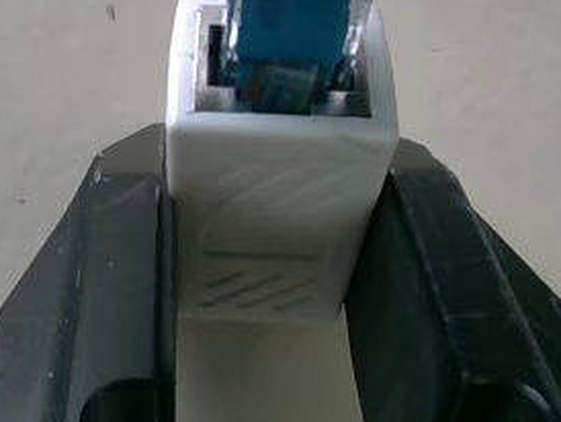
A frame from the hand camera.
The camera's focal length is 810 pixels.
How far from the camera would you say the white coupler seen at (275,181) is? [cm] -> Approximately 7.9 cm.
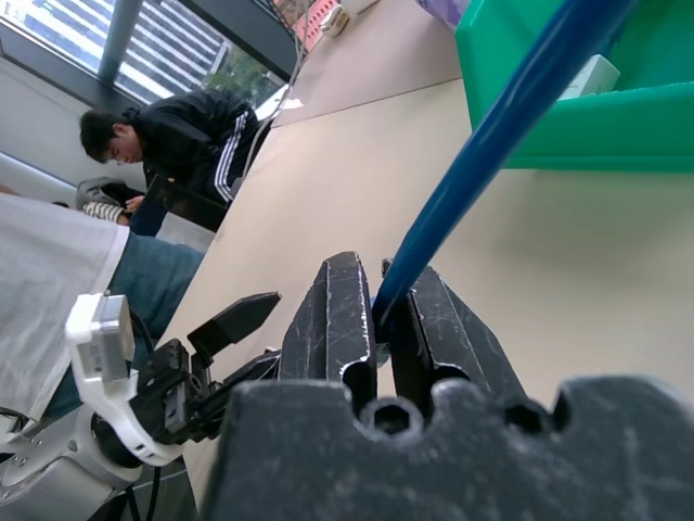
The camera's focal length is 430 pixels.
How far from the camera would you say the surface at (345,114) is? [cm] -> Approximately 49.1 cm.
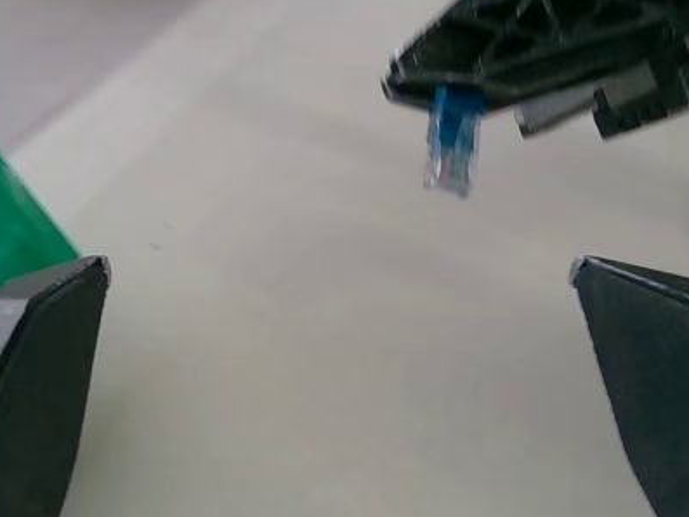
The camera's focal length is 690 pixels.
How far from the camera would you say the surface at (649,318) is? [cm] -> Approximately 9.0 cm.
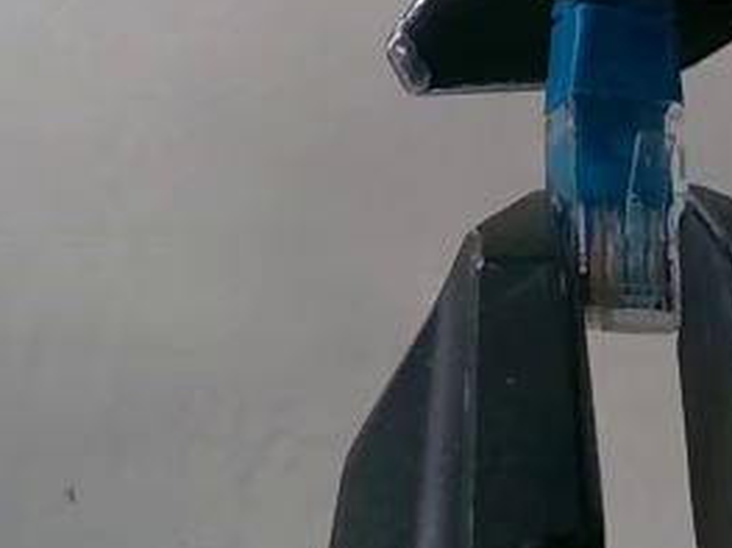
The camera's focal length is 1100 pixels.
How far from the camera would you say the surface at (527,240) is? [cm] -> Approximately 8.3 cm.
